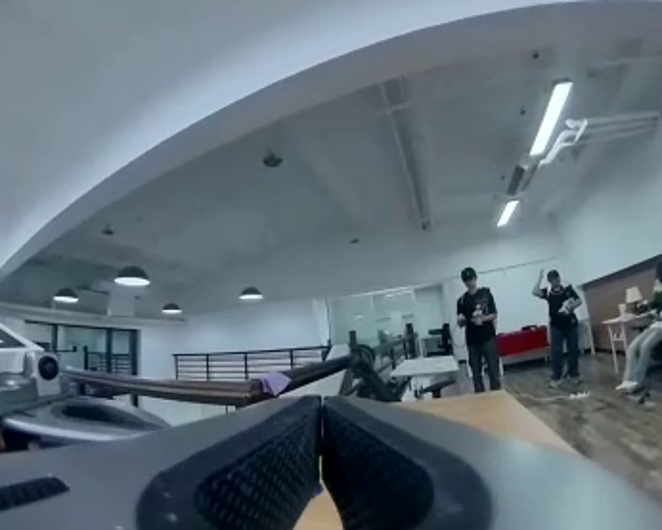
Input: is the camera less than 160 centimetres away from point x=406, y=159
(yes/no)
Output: No.
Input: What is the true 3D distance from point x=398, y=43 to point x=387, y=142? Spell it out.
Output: Two hundred sixty centimetres.
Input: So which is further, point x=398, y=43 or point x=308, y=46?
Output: Point x=308, y=46.
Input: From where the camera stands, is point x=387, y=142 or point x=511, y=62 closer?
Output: Point x=511, y=62.
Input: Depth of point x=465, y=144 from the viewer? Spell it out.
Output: Three hundred seventy-two centimetres.
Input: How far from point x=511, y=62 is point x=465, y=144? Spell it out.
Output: One hundred forty-four centimetres.
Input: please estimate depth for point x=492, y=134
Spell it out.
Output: Three hundred fifty-three centimetres.
